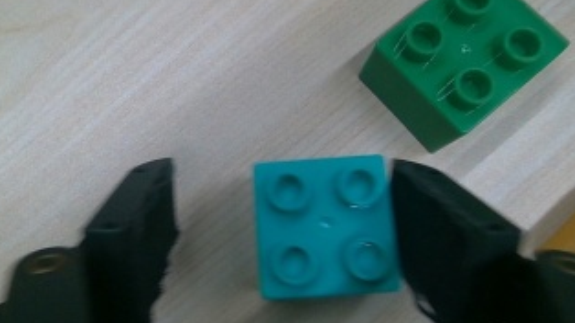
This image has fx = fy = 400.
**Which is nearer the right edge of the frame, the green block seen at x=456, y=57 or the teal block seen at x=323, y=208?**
the green block

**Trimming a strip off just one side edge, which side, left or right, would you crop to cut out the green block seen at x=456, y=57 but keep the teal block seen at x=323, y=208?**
right

